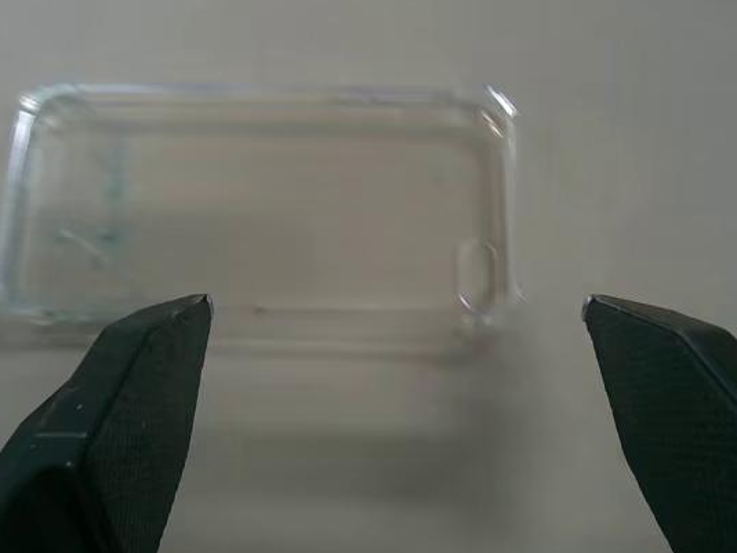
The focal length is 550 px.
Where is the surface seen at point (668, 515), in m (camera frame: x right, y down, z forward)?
(0.042, 0.033, 0.076)

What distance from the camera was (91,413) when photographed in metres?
0.06

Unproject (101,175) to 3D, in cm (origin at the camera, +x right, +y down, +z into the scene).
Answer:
(-7.1, -2.7, 14.1)

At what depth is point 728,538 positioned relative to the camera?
0.07 meters

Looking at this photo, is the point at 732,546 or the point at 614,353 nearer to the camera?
the point at 732,546

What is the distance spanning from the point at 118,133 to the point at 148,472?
0.348ft

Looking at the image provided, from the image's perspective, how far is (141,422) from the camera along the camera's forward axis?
6.7cm

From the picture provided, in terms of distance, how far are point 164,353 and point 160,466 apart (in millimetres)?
16

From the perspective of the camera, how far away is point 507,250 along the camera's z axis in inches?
5.31

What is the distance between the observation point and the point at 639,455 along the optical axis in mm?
84

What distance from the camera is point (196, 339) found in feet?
0.30

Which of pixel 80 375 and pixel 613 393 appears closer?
pixel 80 375

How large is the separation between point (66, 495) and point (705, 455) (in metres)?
0.07

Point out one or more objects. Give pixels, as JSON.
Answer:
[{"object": "case", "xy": [260, 233]}]

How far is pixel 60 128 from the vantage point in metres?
0.14

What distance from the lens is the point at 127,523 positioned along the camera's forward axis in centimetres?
6.3

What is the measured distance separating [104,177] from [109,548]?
107mm
